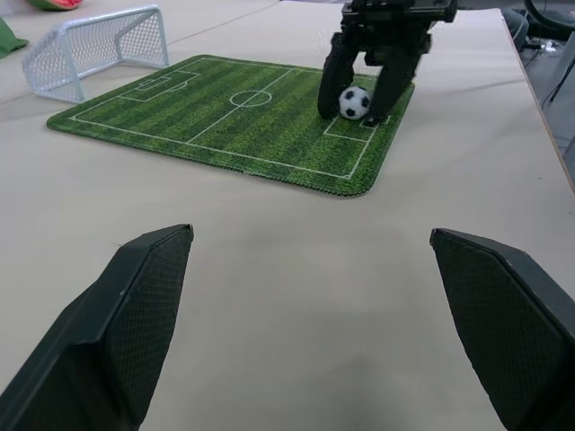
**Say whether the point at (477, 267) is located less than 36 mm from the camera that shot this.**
no

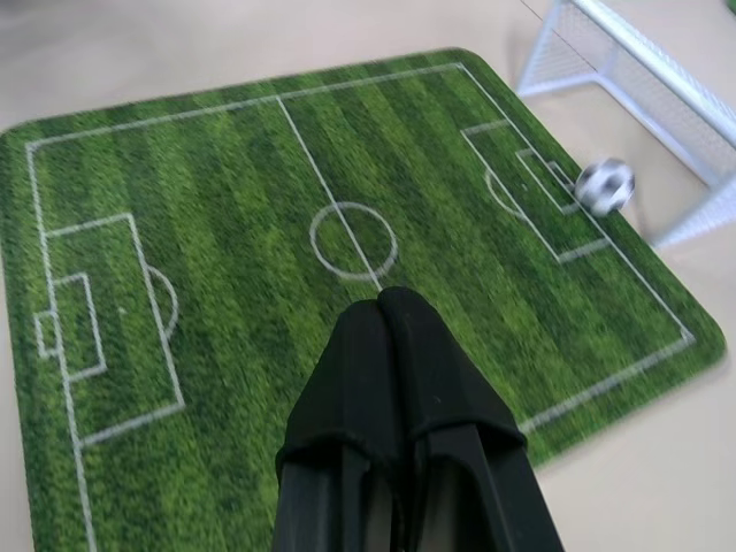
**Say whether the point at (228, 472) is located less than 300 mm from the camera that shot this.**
yes

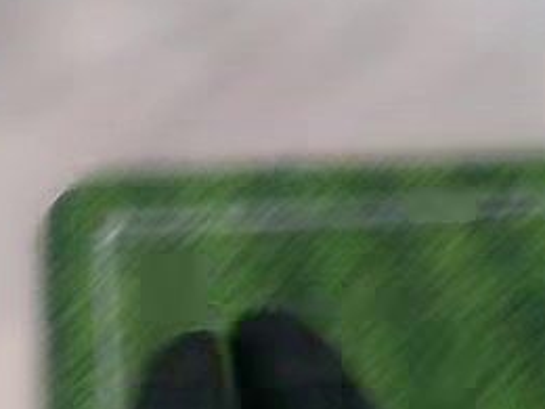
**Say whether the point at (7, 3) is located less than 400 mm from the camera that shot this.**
yes

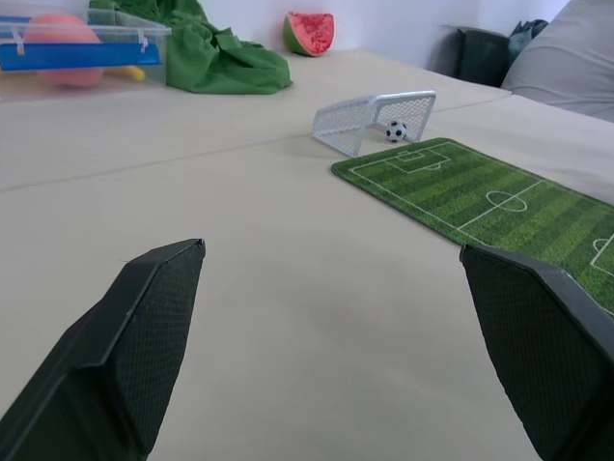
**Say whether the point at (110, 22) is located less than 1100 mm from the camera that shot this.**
yes

